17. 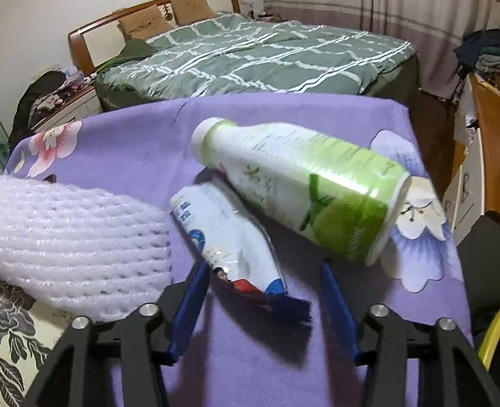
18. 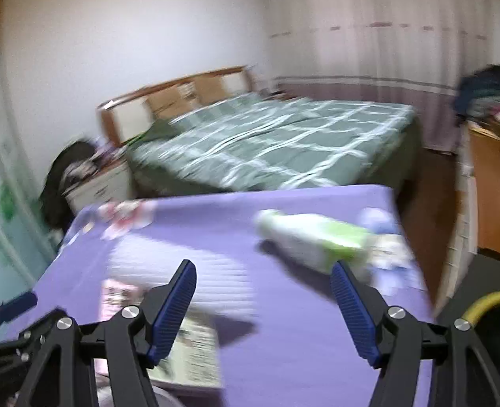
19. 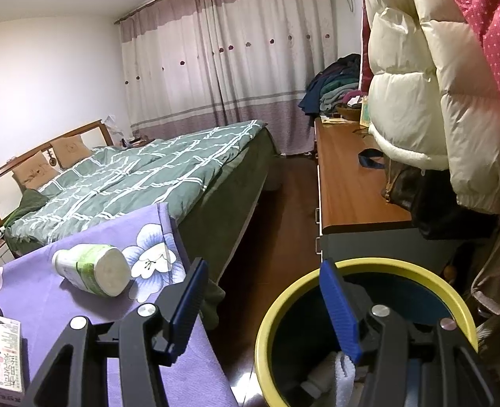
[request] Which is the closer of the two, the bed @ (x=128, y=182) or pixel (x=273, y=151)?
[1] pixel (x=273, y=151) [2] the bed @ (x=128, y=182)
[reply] [2] the bed @ (x=128, y=182)
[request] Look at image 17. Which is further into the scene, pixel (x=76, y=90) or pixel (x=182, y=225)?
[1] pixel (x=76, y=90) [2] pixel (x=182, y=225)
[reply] [1] pixel (x=76, y=90)
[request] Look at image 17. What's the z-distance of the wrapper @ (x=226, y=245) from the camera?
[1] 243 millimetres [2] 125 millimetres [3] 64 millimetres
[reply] [2] 125 millimetres
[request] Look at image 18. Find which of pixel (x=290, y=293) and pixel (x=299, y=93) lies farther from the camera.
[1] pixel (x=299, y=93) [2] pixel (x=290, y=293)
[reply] [1] pixel (x=299, y=93)
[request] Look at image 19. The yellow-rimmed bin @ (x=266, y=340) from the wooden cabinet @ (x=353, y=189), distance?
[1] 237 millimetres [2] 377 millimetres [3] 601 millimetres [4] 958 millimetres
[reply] [3] 601 millimetres
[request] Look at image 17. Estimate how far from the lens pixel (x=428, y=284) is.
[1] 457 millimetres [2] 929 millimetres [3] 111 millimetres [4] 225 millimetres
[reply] [3] 111 millimetres
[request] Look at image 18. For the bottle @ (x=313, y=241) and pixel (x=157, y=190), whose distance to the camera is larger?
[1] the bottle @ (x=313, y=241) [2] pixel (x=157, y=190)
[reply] [2] pixel (x=157, y=190)
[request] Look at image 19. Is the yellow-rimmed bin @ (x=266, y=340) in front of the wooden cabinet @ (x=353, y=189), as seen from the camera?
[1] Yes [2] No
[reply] [1] Yes
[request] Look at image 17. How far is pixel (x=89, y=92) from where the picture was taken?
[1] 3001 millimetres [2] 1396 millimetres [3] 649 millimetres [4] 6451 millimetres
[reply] [2] 1396 millimetres
